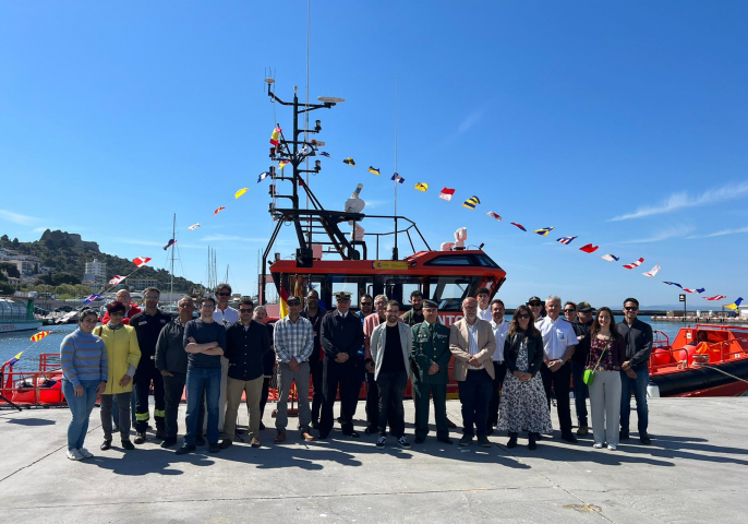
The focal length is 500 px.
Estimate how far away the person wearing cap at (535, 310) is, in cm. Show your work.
Edges: (530, 297), (542, 319)
True size: about 32.6 cm
Size in the image = sqrt((542 - 530)^2 + (319 - 297)^2) = 25 px
Distance from the camera = focal length * true size / size in the image = 500 * 32.6 / 25 = 652.0 cm
